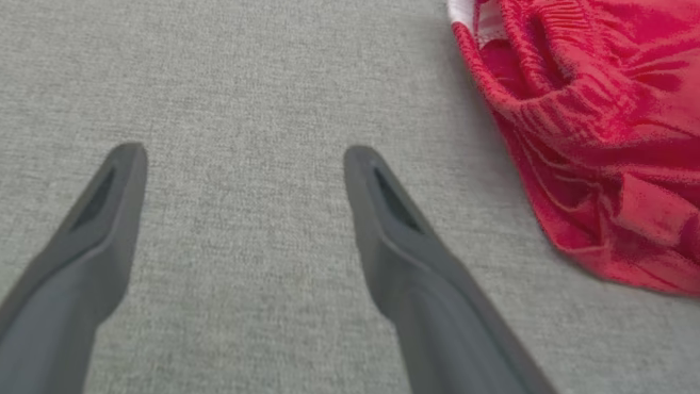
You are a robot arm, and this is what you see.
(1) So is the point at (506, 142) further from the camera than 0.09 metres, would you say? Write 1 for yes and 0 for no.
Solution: 1
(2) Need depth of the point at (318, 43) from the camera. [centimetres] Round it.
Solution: Looks like 22 centimetres.
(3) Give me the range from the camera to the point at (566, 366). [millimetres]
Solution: The depth is 156 millimetres.
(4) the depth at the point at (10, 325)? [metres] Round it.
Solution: Roughly 0.07 metres.
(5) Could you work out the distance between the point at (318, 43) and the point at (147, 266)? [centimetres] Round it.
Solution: roughly 12 centimetres
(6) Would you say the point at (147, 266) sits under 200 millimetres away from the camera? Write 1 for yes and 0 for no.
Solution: 1
